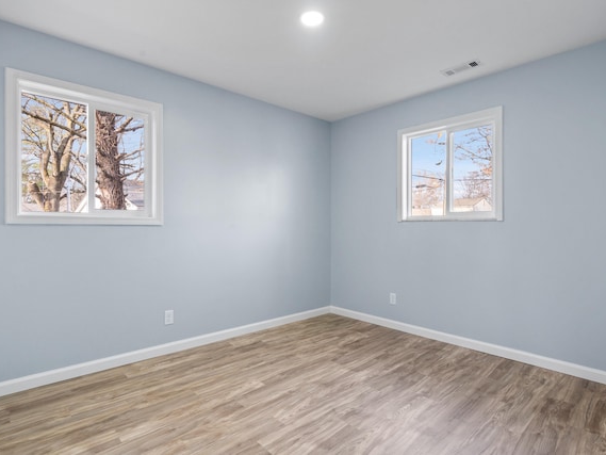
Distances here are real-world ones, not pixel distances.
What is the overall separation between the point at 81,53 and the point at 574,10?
3622mm

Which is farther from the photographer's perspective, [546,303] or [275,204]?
[275,204]

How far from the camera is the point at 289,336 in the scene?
148 inches

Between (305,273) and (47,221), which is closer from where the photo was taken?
(47,221)

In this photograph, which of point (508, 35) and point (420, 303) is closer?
point (508, 35)

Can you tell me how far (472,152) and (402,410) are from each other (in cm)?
258

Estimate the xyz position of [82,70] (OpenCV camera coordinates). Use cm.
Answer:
(-178, -127, 273)

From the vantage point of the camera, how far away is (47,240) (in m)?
2.58

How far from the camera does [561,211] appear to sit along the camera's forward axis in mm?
2845

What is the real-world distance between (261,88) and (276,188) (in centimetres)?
115

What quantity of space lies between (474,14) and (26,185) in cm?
349

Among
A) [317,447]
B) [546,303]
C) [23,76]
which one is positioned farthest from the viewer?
[546,303]

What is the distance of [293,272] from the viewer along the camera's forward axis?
4367 mm

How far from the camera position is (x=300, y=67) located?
123 inches

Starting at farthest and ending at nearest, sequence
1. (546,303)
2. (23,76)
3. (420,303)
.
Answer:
(420,303), (546,303), (23,76)

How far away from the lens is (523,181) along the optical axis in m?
3.05

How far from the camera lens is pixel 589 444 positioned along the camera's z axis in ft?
6.29

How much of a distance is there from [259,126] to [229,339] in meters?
2.43

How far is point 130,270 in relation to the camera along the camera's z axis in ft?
9.82

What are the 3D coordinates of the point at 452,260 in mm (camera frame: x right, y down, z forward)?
(1557, 345, 3553)

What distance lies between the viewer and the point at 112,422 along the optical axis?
82.1 inches

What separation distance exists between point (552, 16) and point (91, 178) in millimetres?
3680

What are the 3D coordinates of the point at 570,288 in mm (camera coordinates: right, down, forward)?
(2203, 500, 2808)
